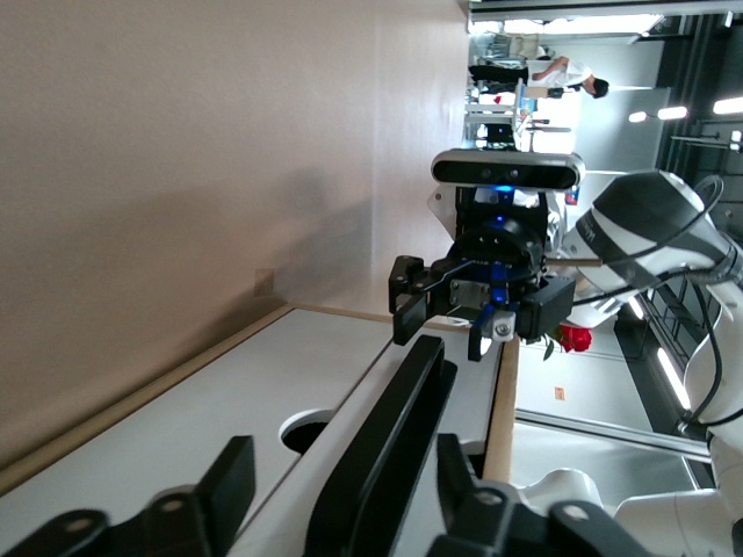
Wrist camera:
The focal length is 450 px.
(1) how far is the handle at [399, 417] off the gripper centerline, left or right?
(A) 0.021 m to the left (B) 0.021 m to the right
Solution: B
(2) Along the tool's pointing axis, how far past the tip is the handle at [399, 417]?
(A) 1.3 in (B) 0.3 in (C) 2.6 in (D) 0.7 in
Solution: A
